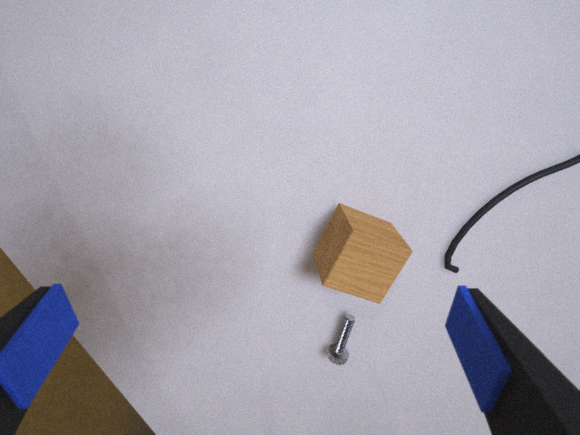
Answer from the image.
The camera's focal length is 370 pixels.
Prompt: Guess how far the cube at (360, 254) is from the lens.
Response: 307 mm

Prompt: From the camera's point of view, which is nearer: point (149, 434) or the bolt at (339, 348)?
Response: the bolt at (339, 348)

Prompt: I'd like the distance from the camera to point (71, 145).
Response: 307 mm

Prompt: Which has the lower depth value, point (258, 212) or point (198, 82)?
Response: point (198, 82)

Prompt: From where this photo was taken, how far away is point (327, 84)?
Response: 304 mm

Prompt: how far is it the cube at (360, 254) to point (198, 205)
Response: 150 mm

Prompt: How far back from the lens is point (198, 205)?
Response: 338 mm

